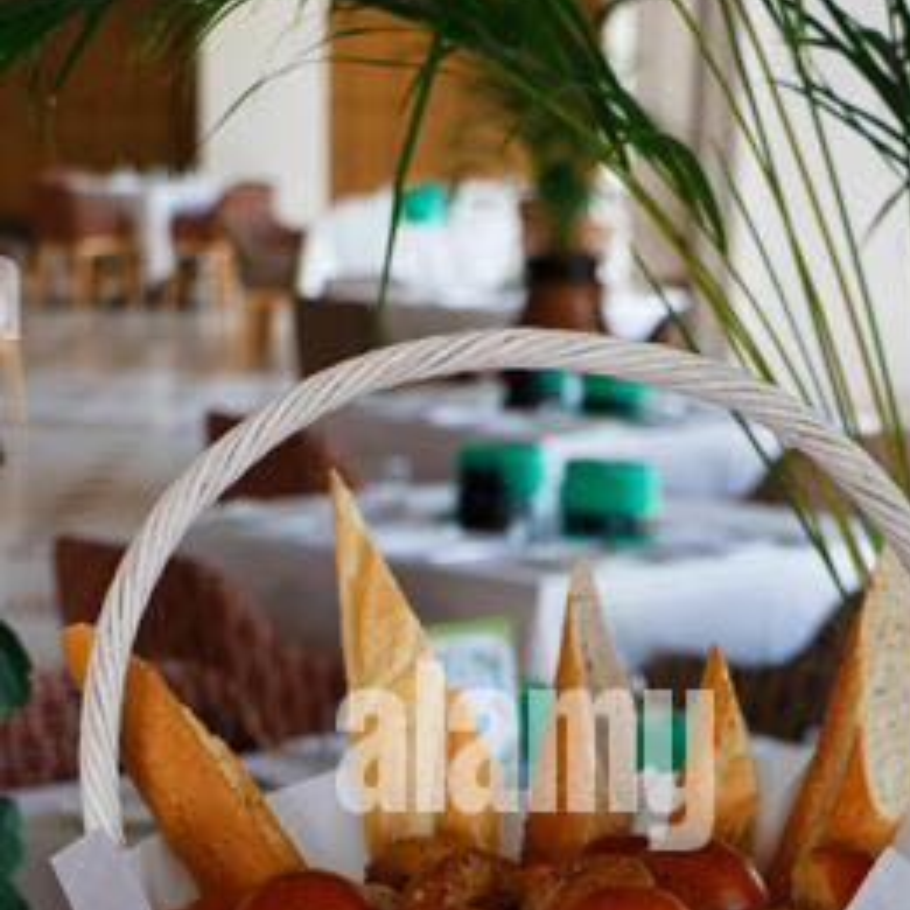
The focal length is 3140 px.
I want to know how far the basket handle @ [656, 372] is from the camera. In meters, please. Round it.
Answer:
1.43 m
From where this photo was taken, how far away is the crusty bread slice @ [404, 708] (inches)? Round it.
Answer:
60 in
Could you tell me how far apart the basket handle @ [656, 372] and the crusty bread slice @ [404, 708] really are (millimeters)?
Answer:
212 mm
